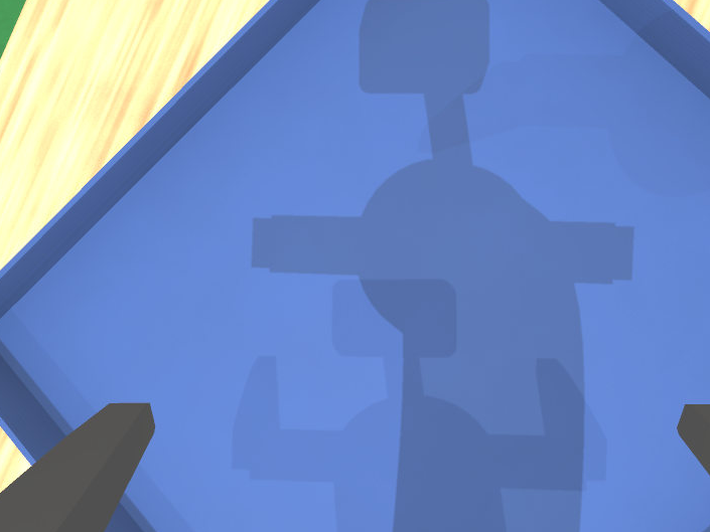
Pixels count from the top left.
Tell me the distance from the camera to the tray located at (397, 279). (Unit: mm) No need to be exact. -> 205
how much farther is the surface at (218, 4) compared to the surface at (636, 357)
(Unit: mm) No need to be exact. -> 32
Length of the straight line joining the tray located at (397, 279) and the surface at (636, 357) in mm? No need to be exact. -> 104
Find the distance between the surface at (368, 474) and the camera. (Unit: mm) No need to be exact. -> 202
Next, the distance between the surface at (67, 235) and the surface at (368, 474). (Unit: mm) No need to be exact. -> 172
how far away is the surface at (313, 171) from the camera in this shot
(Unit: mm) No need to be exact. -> 212
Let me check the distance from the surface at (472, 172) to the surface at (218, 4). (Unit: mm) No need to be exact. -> 145
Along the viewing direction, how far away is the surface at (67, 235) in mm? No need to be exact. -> 214
